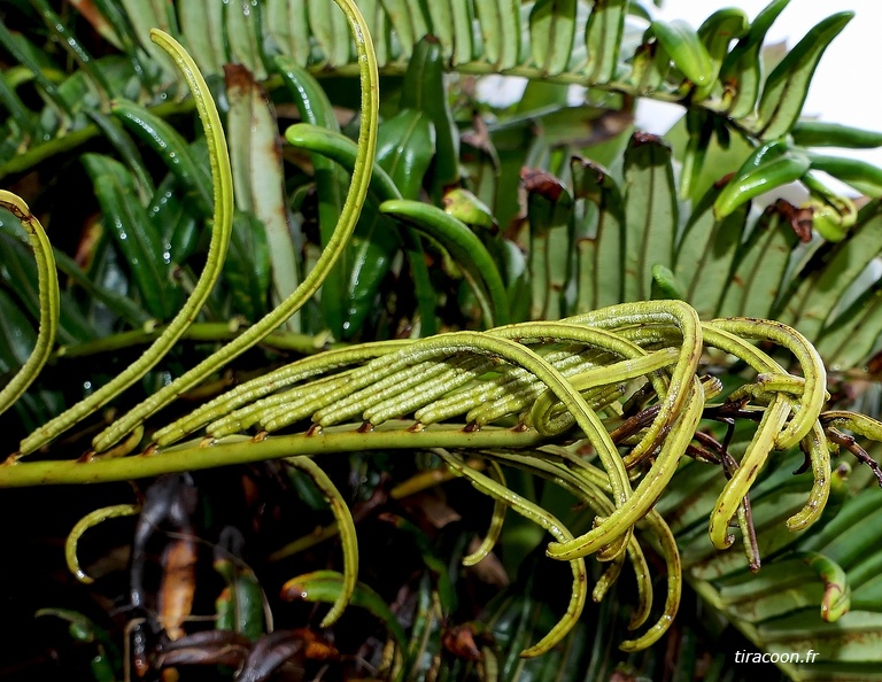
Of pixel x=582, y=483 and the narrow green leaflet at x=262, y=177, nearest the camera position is pixel x=582, y=483.
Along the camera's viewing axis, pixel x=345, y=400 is 200 mm out.
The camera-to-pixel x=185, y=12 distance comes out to 293 mm.
